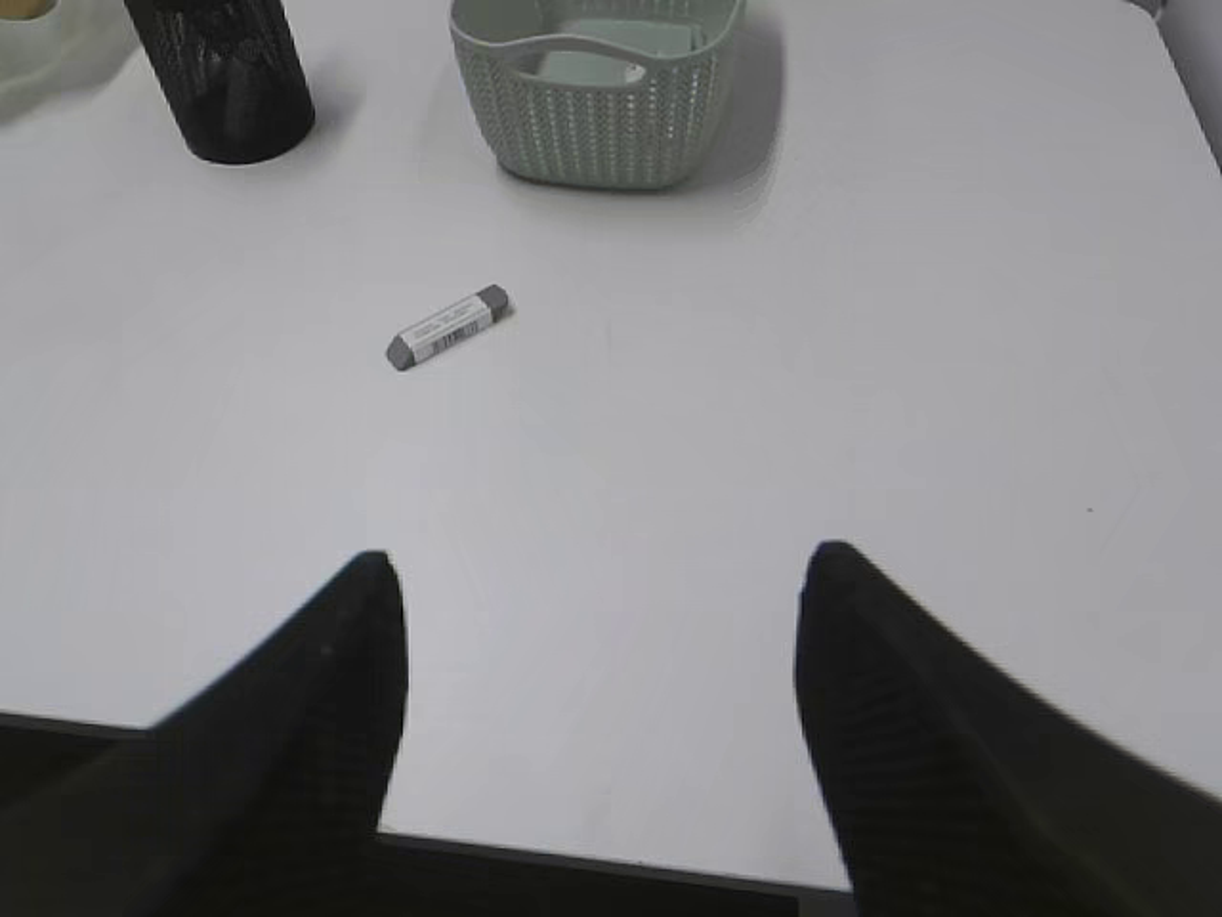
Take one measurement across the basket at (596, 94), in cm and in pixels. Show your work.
Physical size ~ 13.5 cm
Edge pixels: (468, 94), (728, 94)
Apparent size = 728 - 468 = 260 px
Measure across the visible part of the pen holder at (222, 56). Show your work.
Physical size ~ 7.4 cm
Edge pixels: (163, 90), (294, 48)
Apparent size = sqrt((294 - 163)**2 + (90 - 48)**2) = 138 px
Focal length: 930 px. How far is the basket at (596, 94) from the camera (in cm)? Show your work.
Distance from the camera = focal length * physical size / apparent size = 930 * 13.5 / 260 = 48.3 cm
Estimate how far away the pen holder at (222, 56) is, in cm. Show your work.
Distance from the camera = focal length * physical size / apparent size = 930 * 7.4 / 138 = 49.9 cm
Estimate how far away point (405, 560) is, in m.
0.377
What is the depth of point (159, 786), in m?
0.071
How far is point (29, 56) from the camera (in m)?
0.595
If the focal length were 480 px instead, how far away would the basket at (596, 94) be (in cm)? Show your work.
Distance from the camera = focal length * physical size / apparent size = 480 * 13.5 / 260 = 24.9 cm
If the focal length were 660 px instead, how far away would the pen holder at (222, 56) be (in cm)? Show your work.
Distance from the camera = focal length * physical size / apparent size = 660 * 7.4 / 138 = 35.4 cm
